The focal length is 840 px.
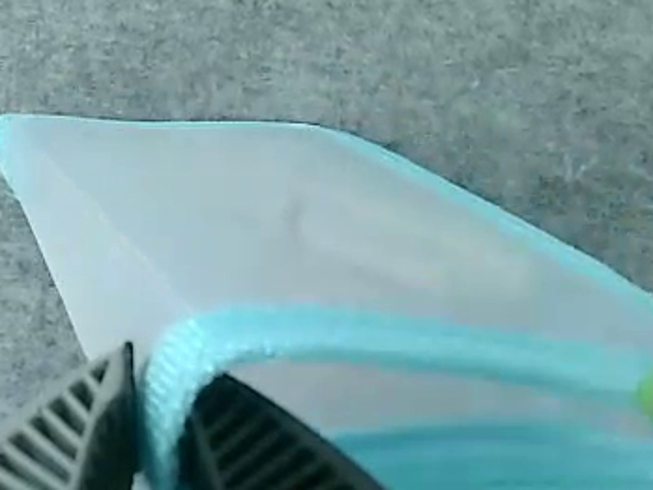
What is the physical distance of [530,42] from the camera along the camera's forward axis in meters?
0.342

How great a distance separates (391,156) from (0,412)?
165 millimetres

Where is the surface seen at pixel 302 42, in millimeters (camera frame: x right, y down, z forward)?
(-10, -78, 330)

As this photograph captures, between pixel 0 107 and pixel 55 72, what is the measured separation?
0.080 ft

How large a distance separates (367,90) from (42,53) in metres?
0.125

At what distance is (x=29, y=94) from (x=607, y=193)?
0.711ft

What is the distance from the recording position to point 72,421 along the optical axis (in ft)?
0.361

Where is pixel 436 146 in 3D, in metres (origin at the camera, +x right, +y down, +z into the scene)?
(0.041, -0.036, 0.323)

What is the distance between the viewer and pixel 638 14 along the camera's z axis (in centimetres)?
35.1

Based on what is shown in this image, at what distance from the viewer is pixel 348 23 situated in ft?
1.100

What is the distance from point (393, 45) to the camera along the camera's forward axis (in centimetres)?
33.4

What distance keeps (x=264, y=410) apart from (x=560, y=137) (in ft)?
0.802

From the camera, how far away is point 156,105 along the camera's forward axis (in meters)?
0.313

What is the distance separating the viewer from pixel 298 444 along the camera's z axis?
10.7cm

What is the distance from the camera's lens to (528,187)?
32.3cm

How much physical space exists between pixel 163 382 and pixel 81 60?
0.230 metres

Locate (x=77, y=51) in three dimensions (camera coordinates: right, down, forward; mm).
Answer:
(-95, -74, 316)

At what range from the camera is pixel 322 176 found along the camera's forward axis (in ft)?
0.946
